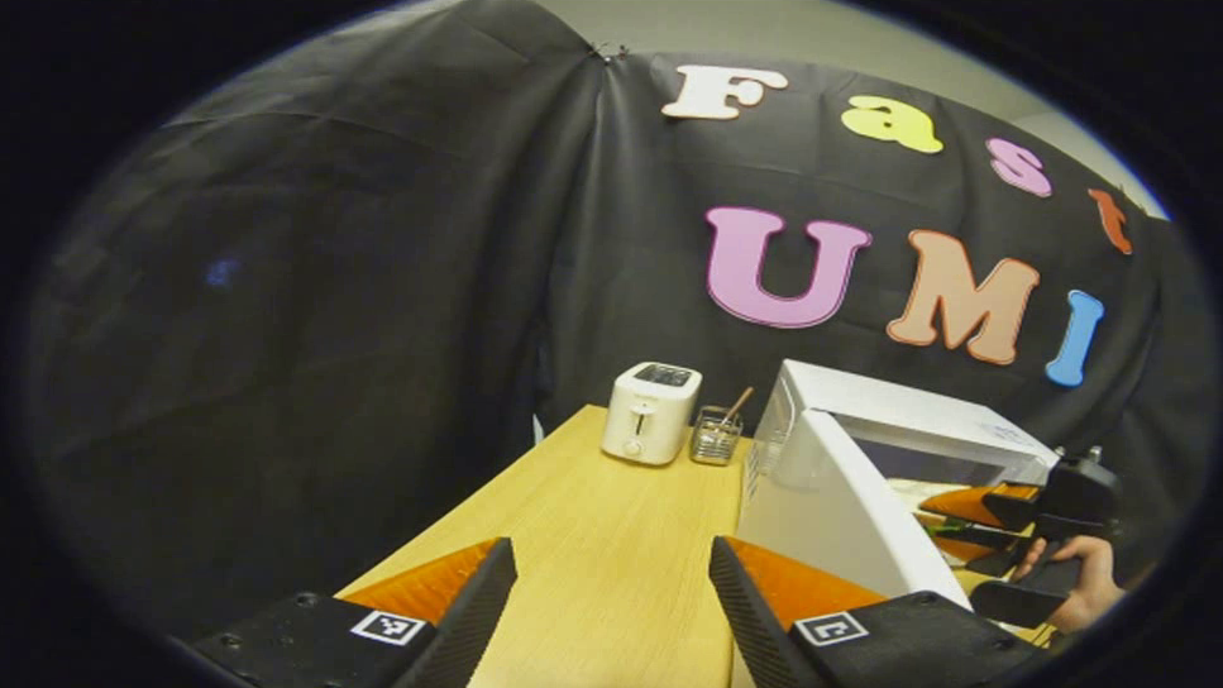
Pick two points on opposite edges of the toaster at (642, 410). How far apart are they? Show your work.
Actual span ≈ 12.6 cm
Edge pixels: (610, 400), (687, 424)
Span in pixels = √((687 − 610)² + (424 − 400)²) = 81 px
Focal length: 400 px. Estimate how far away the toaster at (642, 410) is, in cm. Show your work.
Distance from the camera = focal length × actual span ÷ span in pixels = 400 × 12.6 ÷ 81 = 62.2 cm
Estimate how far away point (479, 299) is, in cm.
61.9
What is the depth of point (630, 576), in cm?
38.8
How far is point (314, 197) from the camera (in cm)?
28.7
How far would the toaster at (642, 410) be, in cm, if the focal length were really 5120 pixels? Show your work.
Distance from the camera = focal length × actual span ÷ span in pixels = 5120 × 12.6 ÷ 81 = 796.4 cm
